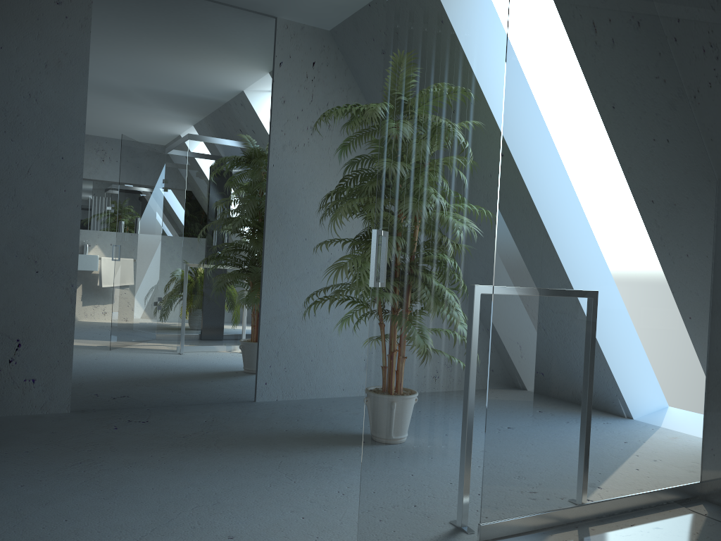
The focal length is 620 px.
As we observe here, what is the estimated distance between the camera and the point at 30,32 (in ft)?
11.1

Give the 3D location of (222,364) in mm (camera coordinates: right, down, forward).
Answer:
(-872, 595, 3955)

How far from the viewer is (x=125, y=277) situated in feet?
12.0

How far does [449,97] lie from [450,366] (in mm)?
678

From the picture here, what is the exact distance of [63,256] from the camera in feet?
11.4

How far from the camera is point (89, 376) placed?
3.58 metres

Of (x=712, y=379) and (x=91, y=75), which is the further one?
(x=91, y=75)

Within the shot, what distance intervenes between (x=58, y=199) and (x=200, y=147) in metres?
0.87

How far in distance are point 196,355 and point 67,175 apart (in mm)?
1282

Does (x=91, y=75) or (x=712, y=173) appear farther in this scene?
(x=91, y=75)

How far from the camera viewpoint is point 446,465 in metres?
1.56

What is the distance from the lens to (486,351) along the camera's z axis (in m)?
1.52

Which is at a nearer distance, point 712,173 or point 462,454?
point 712,173

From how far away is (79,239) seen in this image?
11.6 feet

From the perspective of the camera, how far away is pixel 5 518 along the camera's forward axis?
208 cm

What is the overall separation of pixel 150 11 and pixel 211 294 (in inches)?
67.8

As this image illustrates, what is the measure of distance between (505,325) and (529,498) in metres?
0.41

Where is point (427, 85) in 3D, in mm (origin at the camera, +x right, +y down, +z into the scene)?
(173, -476, 1607)

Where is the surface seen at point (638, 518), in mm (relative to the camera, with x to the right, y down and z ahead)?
(610, 544, 1368)

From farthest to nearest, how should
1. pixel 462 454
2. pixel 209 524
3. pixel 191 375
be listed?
pixel 191 375
pixel 209 524
pixel 462 454

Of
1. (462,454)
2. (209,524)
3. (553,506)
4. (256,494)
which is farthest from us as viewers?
(256,494)

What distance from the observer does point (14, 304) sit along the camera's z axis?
3370mm

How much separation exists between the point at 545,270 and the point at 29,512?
6.23 ft
